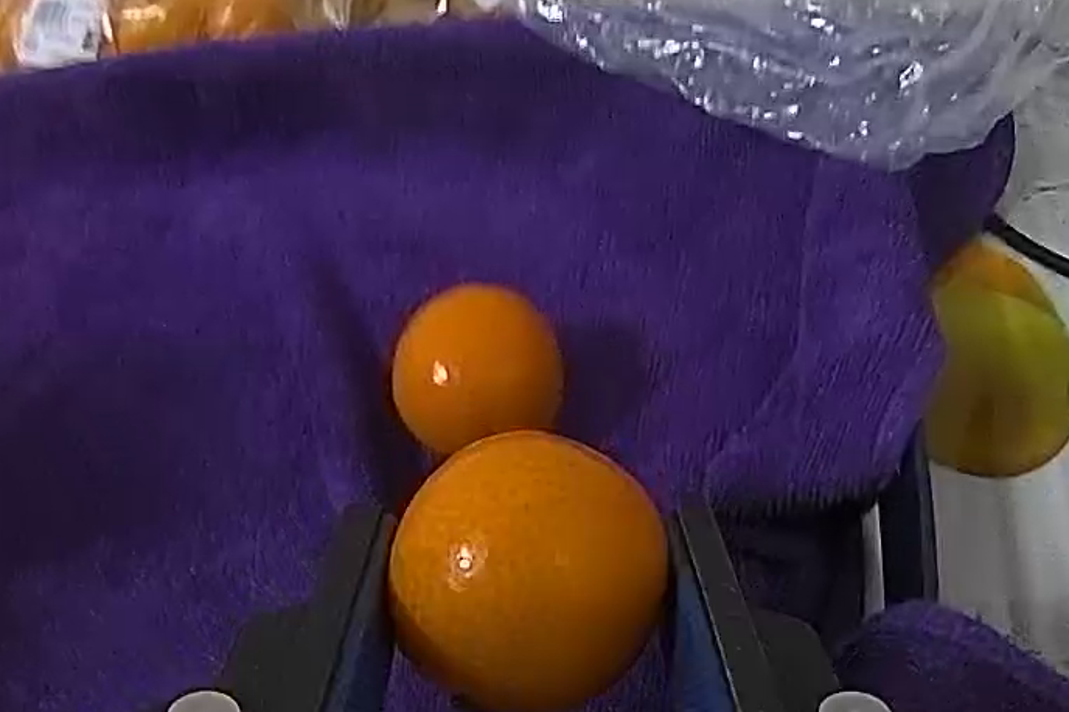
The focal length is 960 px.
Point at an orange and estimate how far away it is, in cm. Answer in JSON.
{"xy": [530, 554], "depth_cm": 9.8}
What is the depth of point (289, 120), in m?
0.253
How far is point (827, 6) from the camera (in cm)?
20.3
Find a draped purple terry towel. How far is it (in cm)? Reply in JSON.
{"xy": [177, 260], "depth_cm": 24.0}
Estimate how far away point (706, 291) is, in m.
0.201
